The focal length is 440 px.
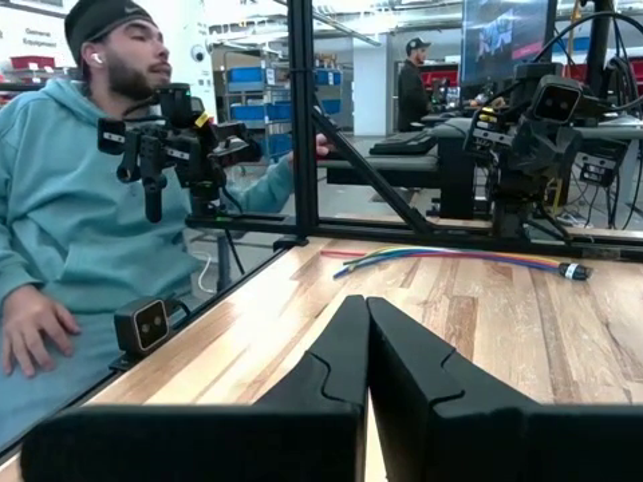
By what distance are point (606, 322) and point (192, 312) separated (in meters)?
0.488

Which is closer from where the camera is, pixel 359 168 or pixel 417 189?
pixel 359 168

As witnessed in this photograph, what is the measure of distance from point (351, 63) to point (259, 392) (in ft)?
15.312

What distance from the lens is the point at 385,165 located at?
114.9cm

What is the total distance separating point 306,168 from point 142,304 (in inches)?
16.31

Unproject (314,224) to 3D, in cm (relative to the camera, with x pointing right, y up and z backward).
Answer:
(-1.4, 3.1, -82.7)

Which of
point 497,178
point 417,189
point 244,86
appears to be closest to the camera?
point 497,178

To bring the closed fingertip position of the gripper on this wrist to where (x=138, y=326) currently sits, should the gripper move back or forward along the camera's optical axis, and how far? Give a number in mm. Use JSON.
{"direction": "forward", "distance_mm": 324}

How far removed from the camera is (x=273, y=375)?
0.416 metres

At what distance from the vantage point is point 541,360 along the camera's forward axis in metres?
0.420

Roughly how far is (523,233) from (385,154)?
57.8cm

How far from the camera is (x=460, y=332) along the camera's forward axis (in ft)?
1.559

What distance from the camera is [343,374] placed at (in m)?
0.066

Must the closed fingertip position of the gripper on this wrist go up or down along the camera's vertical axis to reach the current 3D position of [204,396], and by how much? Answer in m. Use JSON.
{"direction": "down", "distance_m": 0.120}

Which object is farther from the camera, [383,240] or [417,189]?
[417,189]

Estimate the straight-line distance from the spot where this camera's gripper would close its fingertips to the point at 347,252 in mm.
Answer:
622

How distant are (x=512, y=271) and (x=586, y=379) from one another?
0.844 feet

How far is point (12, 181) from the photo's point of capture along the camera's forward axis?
71.3cm

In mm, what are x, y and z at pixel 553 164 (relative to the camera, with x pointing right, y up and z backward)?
(273, 90, -505)

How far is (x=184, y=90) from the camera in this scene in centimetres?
64.9

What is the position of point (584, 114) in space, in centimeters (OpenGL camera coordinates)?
(32.8, 15.8, -53.5)

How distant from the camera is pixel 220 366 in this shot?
1.426 feet

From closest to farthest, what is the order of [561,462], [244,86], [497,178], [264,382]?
1. [561,462]
2. [264,382]
3. [497,178]
4. [244,86]

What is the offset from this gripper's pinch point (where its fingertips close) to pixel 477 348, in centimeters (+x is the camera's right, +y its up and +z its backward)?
(15.0, -9.2, -33.6)

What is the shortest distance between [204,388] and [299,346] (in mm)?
109

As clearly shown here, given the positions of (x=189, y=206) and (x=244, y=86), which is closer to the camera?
(x=189, y=206)

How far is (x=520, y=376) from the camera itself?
397 millimetres
